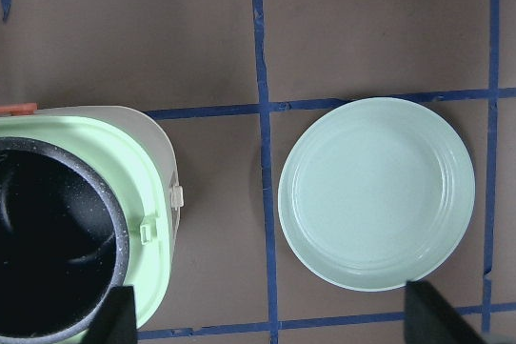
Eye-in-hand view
With respect to the gripper tips, the lateral displacement of the cooker at (x=32, y=238) is 189 mm to the left.
The approach depth from the fingertips to the cooker at (x=32, y=238) is about 221 mm.
